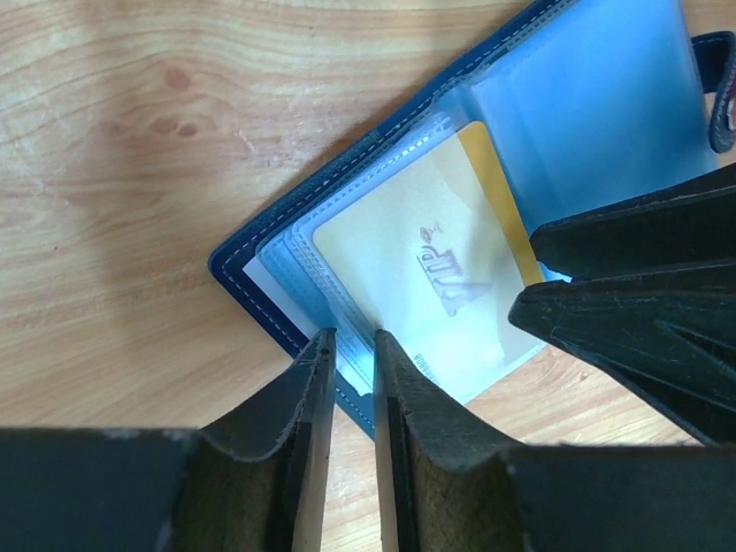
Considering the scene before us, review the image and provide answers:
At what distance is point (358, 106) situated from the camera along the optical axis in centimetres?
13.2

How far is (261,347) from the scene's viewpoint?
146 millimetres

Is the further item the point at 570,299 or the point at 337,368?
the point at 337,368

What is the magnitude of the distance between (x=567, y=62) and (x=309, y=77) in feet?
0.24

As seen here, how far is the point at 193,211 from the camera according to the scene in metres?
0.12

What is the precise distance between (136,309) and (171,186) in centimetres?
3.4

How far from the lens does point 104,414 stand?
0.13 meters

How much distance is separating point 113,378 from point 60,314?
0.02 metres

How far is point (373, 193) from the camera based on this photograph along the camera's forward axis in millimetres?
131

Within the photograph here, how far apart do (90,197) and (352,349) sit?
0.263ft

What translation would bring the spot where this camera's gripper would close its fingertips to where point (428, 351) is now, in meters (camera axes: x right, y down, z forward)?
(0.024, 0.005, 0.008)

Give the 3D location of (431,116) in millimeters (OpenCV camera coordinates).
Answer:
(17, -42, 133)

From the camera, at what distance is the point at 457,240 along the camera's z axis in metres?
0.14

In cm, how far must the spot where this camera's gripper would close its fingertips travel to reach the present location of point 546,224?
6.8

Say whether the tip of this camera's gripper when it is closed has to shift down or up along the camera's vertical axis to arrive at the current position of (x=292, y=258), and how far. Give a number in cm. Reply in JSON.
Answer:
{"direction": "up", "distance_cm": 2.4}

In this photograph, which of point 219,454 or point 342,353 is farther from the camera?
point 342,353

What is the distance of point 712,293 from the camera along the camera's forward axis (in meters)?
0.10

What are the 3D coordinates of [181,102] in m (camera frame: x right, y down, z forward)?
(-0.043, -0.040, 0.114)

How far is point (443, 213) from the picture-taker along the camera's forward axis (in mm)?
140

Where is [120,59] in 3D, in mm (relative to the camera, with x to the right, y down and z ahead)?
(-54, -47, 106)

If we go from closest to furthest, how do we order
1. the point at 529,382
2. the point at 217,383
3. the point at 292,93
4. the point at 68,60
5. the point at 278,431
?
the point at 278,431 → the point at 68,60 → the point at 292,93 → the point at 217,383 → the point at 529,382

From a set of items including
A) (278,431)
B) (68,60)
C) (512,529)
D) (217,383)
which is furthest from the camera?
(217,383)

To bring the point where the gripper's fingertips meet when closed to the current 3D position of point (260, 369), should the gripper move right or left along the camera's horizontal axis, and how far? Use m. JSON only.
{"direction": "left", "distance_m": 0.027}

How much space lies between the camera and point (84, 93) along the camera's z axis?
0.10 meters

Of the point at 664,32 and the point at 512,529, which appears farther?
the point at 664,32

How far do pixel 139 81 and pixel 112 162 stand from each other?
0.063ft
